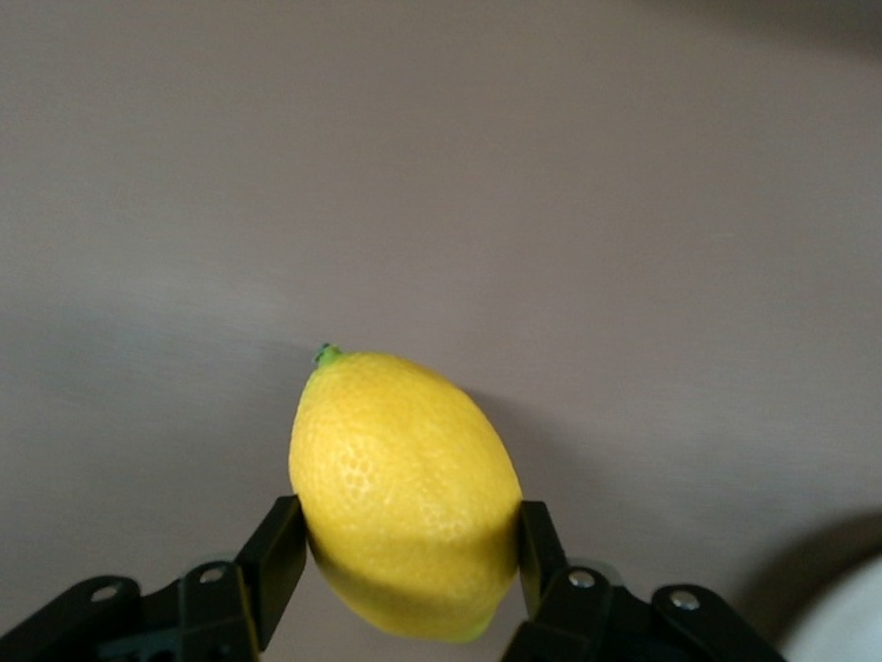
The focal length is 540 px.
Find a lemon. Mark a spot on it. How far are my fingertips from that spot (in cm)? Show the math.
Where the fingertips would meet: pixel (411, 538), depth ≈ 16.4 cm
Lemon: pixel (405, 479), depth ≈ 12.2 cm
Ahead = object depth − fingertip depth = 12.2 − 16.4 = -4.2 cm
Right of the fingertips ≈ 0.1 cm
Down from the fingertips ≈ -3.0 cm
Straight-line distance = √(ahead² + right² + down²) = √((-4.2)² + 0.1² + (-3.0)²) = 5.2 cm
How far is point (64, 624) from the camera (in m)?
0.096
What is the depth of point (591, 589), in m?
0.109
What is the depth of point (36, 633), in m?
0.093
